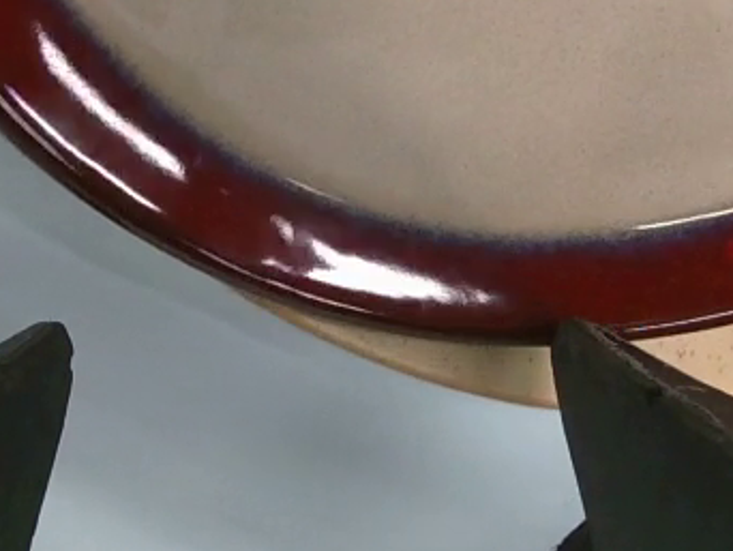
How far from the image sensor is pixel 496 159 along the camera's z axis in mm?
138

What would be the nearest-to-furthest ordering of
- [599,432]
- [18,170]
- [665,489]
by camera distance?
[665,489] < [599,432] < [18,170]

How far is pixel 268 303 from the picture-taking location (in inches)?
5.53

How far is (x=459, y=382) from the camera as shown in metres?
0.152

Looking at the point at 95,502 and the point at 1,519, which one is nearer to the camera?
the point at 1,519

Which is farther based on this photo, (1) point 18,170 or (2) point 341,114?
(1) point 18,170

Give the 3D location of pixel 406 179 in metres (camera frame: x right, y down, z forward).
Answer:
(0.006, -0.016, 0.138)

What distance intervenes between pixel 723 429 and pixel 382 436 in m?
0.110

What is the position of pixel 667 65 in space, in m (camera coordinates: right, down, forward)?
(0.048, -0.033, 0.134)

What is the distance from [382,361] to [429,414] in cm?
5.0

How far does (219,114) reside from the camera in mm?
131

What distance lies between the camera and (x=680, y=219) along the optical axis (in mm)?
144

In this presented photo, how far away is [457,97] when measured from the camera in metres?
0.134

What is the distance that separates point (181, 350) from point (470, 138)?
0.087 meters

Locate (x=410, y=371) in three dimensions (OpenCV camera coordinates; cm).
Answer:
(0.8, 1.7, 15.0)

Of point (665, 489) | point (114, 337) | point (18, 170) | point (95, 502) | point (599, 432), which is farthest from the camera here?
point (95, 502)

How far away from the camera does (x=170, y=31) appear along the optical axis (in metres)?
0.126

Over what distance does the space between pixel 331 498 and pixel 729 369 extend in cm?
9.9

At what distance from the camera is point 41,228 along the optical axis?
0.173 m

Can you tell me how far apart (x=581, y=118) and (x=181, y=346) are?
10.0 cm

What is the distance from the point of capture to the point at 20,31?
0.119m

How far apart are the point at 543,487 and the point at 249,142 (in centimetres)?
11.9
